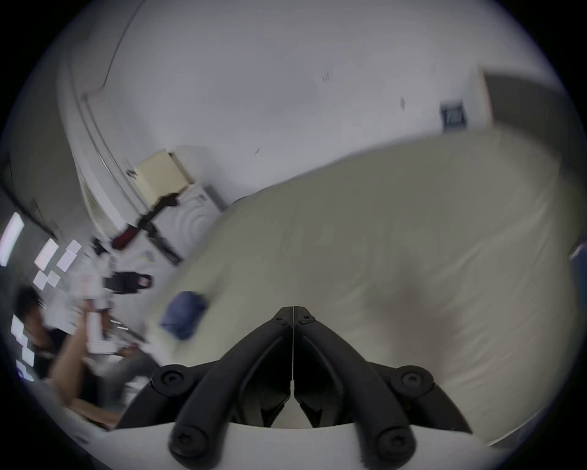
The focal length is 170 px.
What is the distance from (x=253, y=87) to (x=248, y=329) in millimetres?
1242

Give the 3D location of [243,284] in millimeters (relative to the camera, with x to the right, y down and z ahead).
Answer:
(-155, 150, 505)

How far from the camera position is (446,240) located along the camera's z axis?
0.999 ft

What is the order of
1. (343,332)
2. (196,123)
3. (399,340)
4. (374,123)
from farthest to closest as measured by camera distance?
(196,123) > (374,123) > (343,332) > (399,340)

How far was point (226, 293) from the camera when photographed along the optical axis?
0.501m

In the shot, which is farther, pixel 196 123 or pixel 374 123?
pixel 196 123

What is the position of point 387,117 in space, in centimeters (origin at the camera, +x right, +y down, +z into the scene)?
(52.9, -66.6, 74.0)

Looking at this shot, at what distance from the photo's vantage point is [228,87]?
32.67 inches

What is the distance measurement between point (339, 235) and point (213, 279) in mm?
469

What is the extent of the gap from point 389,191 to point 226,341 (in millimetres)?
685

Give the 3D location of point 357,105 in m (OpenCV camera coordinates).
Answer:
(0.357, -0.727, 0.751)

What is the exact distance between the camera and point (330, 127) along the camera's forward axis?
88.5 cm

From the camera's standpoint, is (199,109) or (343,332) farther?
(199,109)

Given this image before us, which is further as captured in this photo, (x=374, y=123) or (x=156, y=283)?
(x=156, y=283)

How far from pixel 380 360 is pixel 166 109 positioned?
197.9cm

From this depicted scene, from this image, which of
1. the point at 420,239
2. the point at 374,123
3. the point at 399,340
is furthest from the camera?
the point at 374,123

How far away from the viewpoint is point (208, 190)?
1.484 meters

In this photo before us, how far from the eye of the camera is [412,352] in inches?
7.70

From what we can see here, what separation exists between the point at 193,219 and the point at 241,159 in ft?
2.054

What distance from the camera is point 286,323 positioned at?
0.289 feet

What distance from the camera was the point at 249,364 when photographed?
0.180 feet

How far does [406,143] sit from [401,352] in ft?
3.489

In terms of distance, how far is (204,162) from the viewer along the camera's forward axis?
128.4 cm
